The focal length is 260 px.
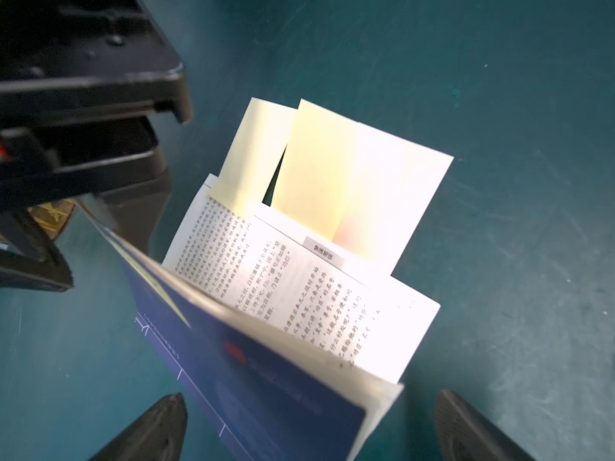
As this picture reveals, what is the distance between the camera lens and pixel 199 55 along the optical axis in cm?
25.1

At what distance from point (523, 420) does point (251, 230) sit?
16.6 cm

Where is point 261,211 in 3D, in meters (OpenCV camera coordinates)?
(-0.032, -0.012, 0.179)

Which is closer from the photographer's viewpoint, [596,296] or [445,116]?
[596,296]

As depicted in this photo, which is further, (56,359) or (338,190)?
(56,359)

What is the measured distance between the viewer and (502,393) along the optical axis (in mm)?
104

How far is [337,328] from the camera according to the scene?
0.14 metres

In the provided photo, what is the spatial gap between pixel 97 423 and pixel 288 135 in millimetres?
266

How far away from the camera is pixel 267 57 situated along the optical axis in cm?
20.9

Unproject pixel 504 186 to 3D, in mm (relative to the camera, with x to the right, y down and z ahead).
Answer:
(92, -19, 119)

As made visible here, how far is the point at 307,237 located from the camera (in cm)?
16.0

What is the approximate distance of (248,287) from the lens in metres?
0.17

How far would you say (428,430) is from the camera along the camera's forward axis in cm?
11.2

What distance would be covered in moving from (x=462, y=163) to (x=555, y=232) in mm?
48

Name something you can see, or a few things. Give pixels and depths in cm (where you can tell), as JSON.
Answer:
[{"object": "pale yellow sticky note", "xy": [346, 188], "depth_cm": 15.4}, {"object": "book", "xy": [258, 371]}]

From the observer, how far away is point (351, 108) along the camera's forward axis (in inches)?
6.48

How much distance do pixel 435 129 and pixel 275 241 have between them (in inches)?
4.38
